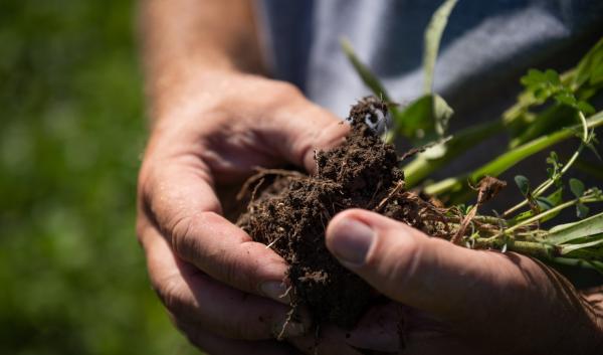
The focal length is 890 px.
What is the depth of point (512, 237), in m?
0.38
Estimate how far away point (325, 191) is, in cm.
37.1
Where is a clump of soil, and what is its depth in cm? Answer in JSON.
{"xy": [320, 200], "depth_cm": 37.1}
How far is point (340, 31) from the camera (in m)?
0.55
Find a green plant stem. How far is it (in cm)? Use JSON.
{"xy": [561, 173], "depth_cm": 37.5}
